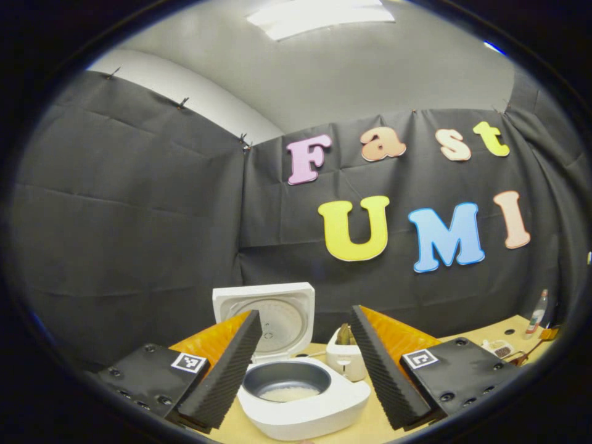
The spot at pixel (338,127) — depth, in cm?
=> approx. 114.1 centimeters
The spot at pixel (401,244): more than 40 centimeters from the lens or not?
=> yes
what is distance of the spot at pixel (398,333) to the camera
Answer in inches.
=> approx. 3.5 inches
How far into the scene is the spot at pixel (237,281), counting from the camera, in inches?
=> approx. 44.2 inches
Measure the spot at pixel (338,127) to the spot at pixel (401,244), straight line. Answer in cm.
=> approx. 91.2 centimeters
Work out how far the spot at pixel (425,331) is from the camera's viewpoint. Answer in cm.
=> approx. 62.5 centimeters
